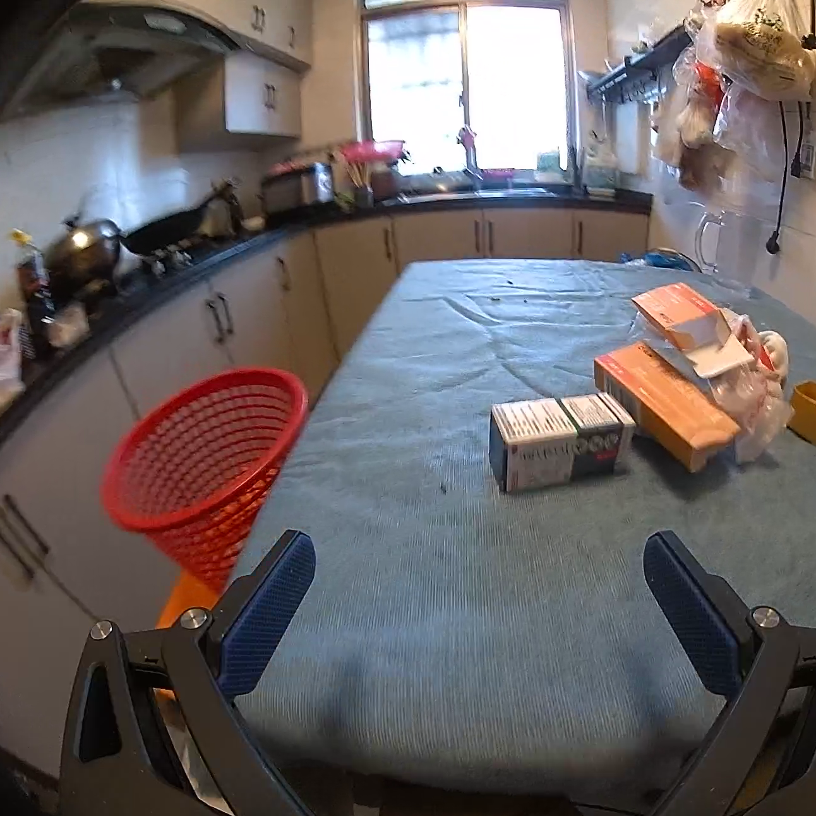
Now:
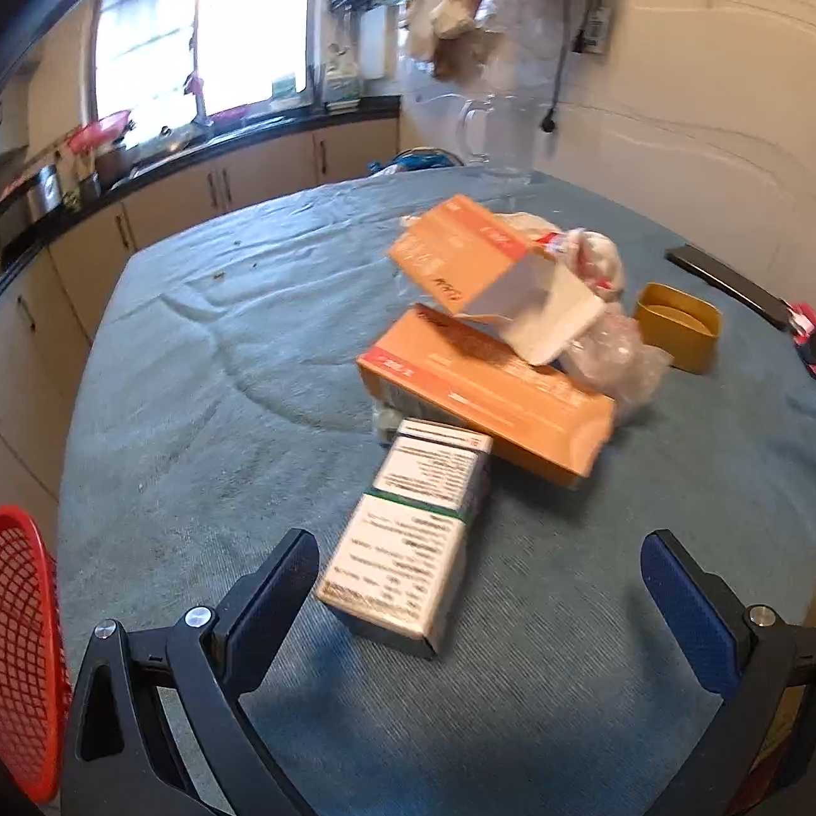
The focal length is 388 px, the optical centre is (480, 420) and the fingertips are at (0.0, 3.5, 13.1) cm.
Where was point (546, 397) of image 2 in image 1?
[695, 409]
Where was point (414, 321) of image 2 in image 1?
[634, 349]
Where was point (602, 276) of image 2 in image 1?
[770, 362]
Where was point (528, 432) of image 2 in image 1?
[674, 418]
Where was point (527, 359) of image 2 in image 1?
[695, 386]
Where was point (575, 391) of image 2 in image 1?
[717, 413]
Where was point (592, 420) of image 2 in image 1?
[717, 429]
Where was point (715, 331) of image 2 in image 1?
out of view
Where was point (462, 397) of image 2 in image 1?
[645, 391]
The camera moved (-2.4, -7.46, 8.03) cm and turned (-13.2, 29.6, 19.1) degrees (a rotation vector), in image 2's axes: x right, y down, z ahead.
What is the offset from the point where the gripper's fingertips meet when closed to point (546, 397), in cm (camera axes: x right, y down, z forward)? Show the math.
Same point in image 1: (695, 409)
Lens distortion: too large to triangulate
Depth ≈ 15.0 cm
Right of the camera = (x − centre x) × depth ÷ focal length = (546 − 480) × 15.0 ÷ 388 = 2.6 cm
Down from the camera = (y − centre y) × depth ÷ focal length = (397 − 420) × 15.0 ÷ 388 = -0.9 cm
Offset = (right, down, depth) − fingertips = (2.6, -0.9, 15.0) − (0.0, 3.5, 13.1) = (2.6, -4.4, 1.9) cm
Between the fingers? no
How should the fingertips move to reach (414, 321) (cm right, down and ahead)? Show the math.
Same point in image 1: (634, 349)
Lens distortion: too large to triangulate
Depth ≈ 17.0 cm
Right of the camera ≈ -3.0 cm
Down from the camera ≈ -4.5 cm
Offset = (right, down, depth) − fingertips = (-3.0, -4.5, 17.0) − (0.0, 3.5, 13.1) = (-3.0, -8.0, 3.9) cm
Between the fingers? no
